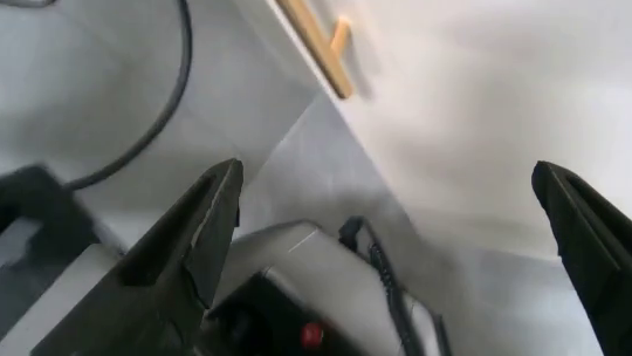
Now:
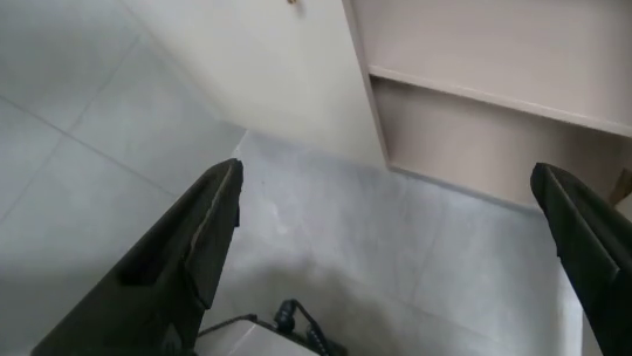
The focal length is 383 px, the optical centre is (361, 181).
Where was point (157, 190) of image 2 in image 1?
[238, 104]
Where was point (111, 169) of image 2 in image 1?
[197, 72]
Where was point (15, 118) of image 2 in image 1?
[113, 1]
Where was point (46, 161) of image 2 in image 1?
[137, 50]
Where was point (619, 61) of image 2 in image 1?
out of view
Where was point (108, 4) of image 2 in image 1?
out of view
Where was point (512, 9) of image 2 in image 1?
out of view
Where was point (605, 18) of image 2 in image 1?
out of view
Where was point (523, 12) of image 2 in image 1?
out of view
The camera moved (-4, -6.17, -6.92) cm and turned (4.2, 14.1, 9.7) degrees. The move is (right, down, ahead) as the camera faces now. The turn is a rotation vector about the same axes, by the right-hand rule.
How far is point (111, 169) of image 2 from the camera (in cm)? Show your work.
Same point in image 1: (197, 72)
Lens distortion: small
Without the rotation = (197, 72) rotated by (-4.2, -14.1, -9.7) degrees = (57, 129)
Shift in x = 57 - 111 = -54 px
Pixels from centre = 57 - 361 = -304 px
Depth = (focal length * move right - pixels from centre * move ahead) / shift = (383 * (-4) - (-304) * (-6.92)) / (-54) = (-1532 - 2103.68) / (-54) = -3635.68 / (-54) = 67.3 cm
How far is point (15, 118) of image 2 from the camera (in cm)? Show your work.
Same point in image 1: (113, 1)
Lens distortion: small
Without the rotation = (113, 1) rotated by (-4.2, -14.1, -9.7) degrees = (-71, 58)
Shift in x = -71 - 15 = -86 px
Pixels from centre = -71 - 361 = -432 px
Depth = (focal length * move right - pixels from centre * move ahead) / shift = (383 * (-4) - (-432) * (-6.92)) / (-86) = (-1532 - 2989.44) / (-86) = -4521.44 / (-86) = 52.6 cm
